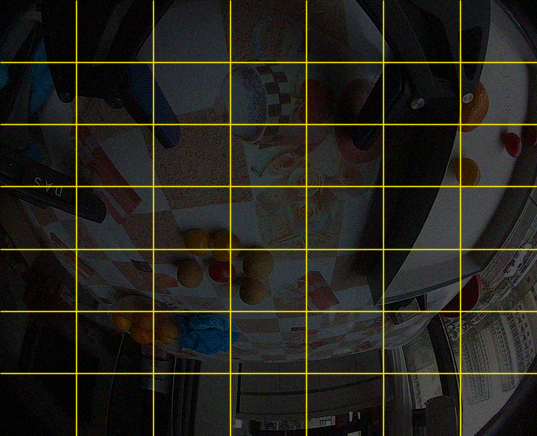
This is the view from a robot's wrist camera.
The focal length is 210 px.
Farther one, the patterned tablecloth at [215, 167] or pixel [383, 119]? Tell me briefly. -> The farther one is the patterned tablecloth at [215, 167].
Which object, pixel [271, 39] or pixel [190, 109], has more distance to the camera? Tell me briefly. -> Pixel [190, 109] is farther.
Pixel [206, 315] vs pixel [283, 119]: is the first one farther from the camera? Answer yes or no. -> yes
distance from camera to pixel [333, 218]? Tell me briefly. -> Estimated at 14.7 cm.
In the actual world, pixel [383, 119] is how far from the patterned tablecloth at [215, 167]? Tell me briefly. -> Roughly 9.8 cm in a straight line.
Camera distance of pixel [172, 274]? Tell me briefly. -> 20.0 cm from the camera.
